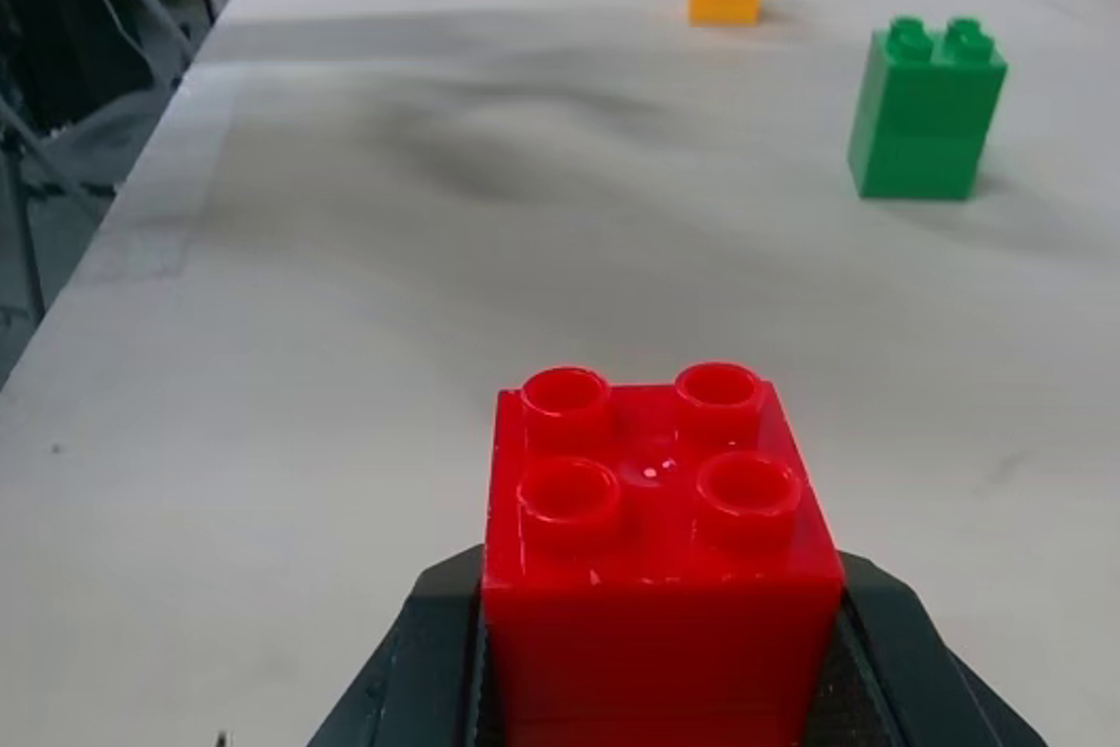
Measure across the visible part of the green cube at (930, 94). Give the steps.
Real span ≈ 4.6 cm
Endpoints: (910, 198), (944, 26)
Apparent span = sqrt((944 - 910)^2 + (198 - 26)^2) = 175 px
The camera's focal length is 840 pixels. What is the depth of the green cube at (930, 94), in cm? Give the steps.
Depth = focal length * real span / apparent span = 840 * 4.6 / 175 = 22.1 cm
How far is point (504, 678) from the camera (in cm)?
7.7
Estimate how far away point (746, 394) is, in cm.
8.5
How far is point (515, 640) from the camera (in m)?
0.07
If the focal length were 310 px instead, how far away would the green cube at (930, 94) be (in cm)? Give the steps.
Depth = focal length * real span / apparent span = 310 * 4.6 / 175 = 8.1 cm
